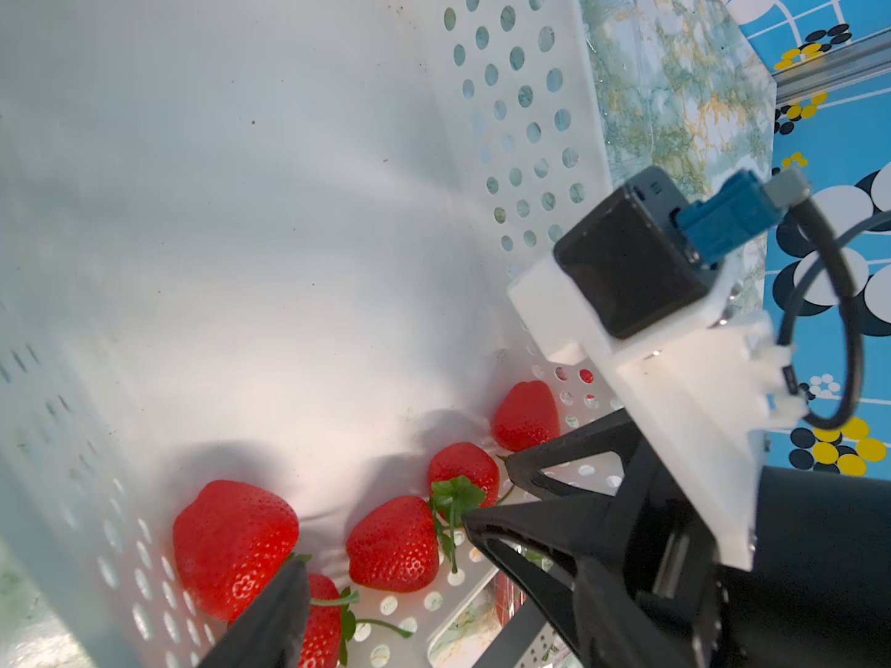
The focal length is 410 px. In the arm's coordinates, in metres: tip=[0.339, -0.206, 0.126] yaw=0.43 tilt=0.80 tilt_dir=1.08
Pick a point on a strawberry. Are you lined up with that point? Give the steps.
Strawberry: pixel (233, 543)
Spot straight below the gripper: (273, 468)
Gap right in the picture ≈ -0.022 m
Gap up in the picture ≈ -0.016 m
Picture right, in the arm's axes = (cos(yaw), sin(yaw)) = (cos(0.43), sin(0.43)) = (0.909, 0.417)
Picture up, in the arm's axes = (-sin(yaw), cos(yaw)) = (-0.417, 0.909)
Move = gap right * picture right + gap up * picture up = -0.022 * (0.909, 0.417) + (-0.016) * (-0.417, 0.909) = (-0.013, -0.024) m
New position = tip + move = (0.339, -0.206) + (-0.013, -0.024) = (0.326, -0.230) m
Distance to move = sqrt((-0.013)^2 + (-0.024)^2) = 0.027 m
Lined up (within 0.02 m)? 0.027 >= 0.02, so no
